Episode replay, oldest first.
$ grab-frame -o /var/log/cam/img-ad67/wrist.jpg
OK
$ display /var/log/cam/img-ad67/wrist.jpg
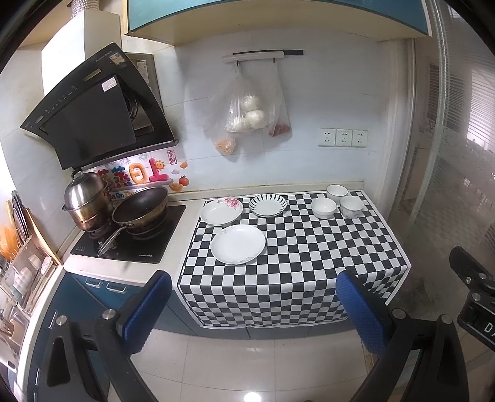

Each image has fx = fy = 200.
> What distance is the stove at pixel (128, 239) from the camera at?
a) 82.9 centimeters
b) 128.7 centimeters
a)
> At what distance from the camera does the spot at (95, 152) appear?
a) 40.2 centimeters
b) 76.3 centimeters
b)
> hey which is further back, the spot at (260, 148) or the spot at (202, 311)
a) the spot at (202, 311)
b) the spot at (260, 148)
b)
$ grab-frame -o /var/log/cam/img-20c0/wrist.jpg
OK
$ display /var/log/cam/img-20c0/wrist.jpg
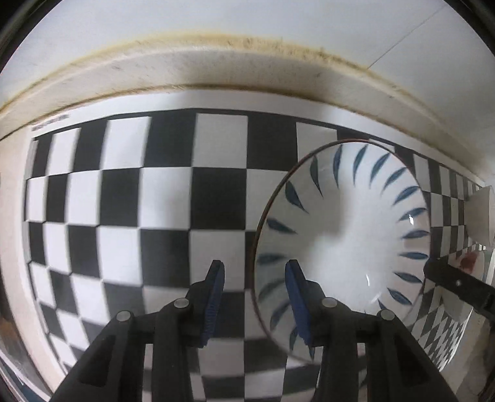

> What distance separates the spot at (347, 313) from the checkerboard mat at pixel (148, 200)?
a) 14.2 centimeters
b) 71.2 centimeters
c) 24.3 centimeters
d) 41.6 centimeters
a)
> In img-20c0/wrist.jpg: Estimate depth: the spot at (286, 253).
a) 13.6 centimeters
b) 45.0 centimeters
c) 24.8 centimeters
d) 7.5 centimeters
a)
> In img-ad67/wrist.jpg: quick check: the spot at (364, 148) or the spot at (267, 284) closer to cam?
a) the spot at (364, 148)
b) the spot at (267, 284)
b)
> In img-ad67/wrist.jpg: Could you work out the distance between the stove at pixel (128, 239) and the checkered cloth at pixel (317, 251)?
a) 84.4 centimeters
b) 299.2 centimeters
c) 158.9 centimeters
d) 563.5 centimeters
a)
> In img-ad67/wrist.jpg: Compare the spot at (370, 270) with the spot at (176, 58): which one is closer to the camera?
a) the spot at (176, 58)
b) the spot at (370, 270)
b)
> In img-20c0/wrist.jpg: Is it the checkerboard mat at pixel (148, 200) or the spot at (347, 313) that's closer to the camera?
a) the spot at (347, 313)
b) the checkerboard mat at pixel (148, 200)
a)
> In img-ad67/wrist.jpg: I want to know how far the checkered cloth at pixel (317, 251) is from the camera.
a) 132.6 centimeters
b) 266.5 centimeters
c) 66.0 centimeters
c)
